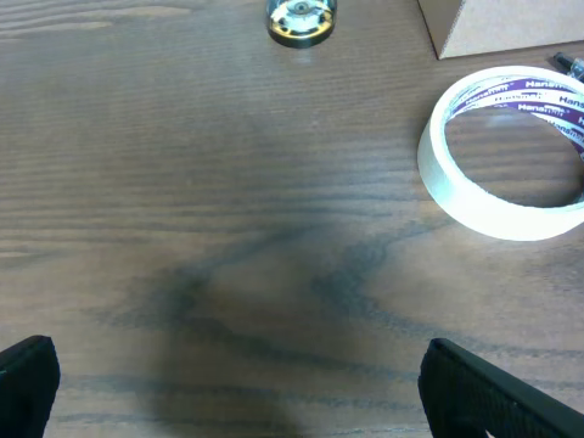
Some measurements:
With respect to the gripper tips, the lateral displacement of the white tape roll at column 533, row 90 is 6.3 in to the right.
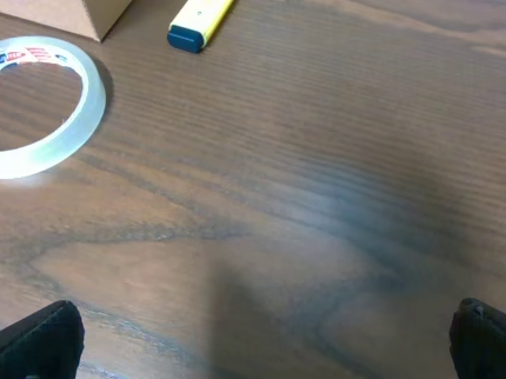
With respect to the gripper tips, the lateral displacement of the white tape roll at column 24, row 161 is 5.0 in to the left.
